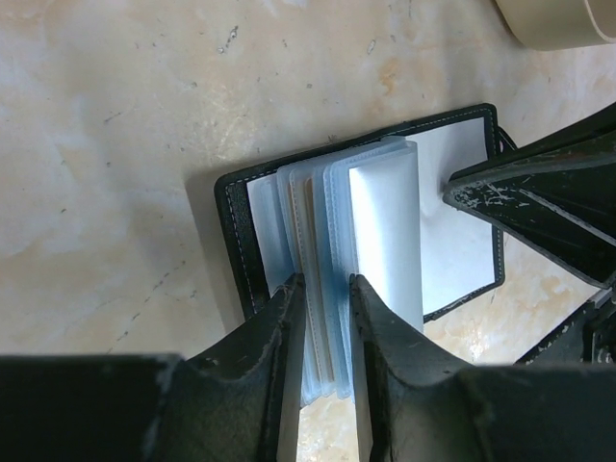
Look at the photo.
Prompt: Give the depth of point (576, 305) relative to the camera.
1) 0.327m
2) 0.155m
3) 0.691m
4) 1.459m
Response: 1) 0.327m

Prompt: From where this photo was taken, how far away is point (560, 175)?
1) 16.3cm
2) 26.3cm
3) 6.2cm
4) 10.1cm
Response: 1) 16.3cm

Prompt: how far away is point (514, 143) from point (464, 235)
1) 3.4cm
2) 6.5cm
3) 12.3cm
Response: 2) 6.5cm

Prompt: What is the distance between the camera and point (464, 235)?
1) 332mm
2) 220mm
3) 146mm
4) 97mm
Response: 2) 220mm

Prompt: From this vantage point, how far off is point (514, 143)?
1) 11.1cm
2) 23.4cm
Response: 2) 23.4cm

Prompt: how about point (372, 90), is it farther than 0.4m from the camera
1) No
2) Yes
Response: 1) No

